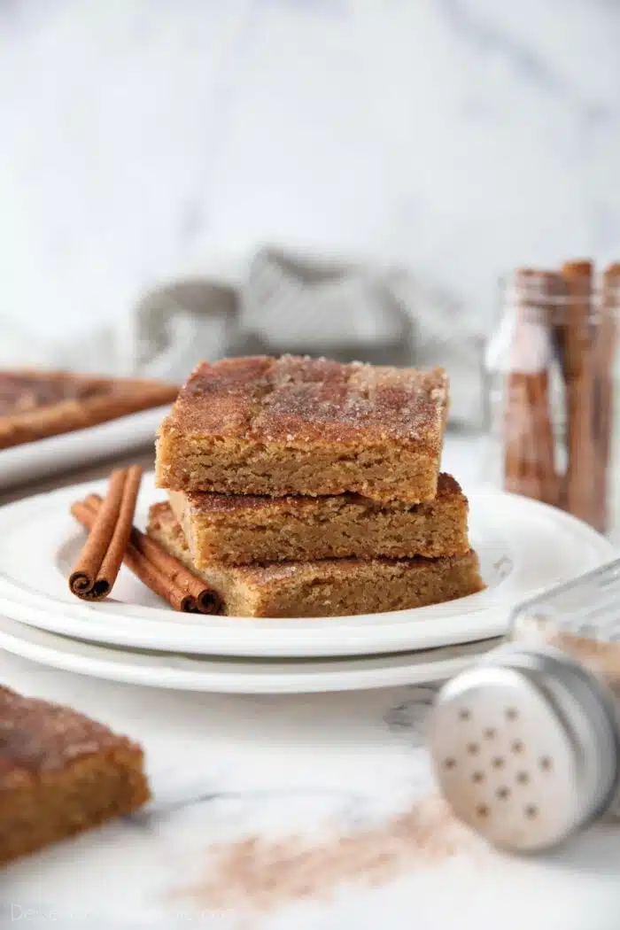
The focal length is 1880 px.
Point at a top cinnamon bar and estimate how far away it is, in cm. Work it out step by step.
Pixel: (304, 430)
Edges: (158, 430), (444, 425)
Size in pixels = √((444 − 158)² + (430 − 425)²) = 286 px
Actual size ≈ 6.8 cm
Depth = focal length × actual size / size in pixels = 1880 × 6.8 / 286 = 44.7 cm
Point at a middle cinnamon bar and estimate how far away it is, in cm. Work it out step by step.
Pixel: (320, 527)
Edges: (183, 527), (465, 524)
Size in pixels = √((465 − 183)² + (527 − 524)²) = 282 px
Actual size ≈ 6.6 cm
Depth = focal length × actual size / size in pixels = 1880 × 6.6 / 282 = 44.0 cm
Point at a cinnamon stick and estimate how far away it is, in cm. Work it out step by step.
Pixel: (578, 390)
Edges: (577, 261), (582, 518)
Size in pixels = √((582 − 577)² + (518 − 261)²) = 257 px
Actual size ≈ 7.6 cm
Depth = focal length × actual size / size in pixels = 1880 × 7.6 / 257 = 55.6 cm
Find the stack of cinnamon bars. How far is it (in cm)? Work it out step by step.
Pixel: (313, 487)
Edges: (158, 443), (466, 532)
Size in pixels = √((466 − 158)² + (532 − 443)²) = 321 px
Actual size ≈ 7.6 cm
Depth = focal length × actual size / size in pixels = 1880 × 7.6 / 321 = 44.5 cm
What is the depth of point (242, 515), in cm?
43.9
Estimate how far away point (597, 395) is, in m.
0.556
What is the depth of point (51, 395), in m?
0.625
